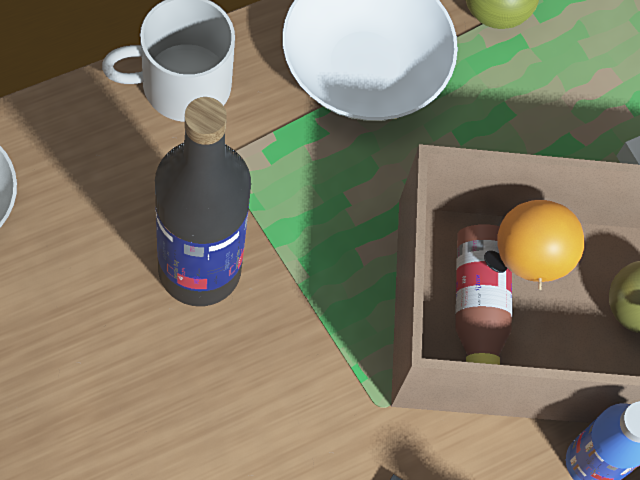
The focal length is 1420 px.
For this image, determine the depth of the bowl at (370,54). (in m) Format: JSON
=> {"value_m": 1.38}
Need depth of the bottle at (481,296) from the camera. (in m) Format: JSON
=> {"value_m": 1.24}
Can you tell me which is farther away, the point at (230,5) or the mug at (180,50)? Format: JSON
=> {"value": "point at (230,5)"}
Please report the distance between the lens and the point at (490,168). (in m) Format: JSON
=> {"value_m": 1.24}
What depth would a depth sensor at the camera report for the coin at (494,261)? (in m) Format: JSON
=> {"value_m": 1.25}
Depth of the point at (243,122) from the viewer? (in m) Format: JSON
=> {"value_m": 1.35}
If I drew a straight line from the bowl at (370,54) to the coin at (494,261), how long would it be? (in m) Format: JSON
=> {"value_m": 0.26}
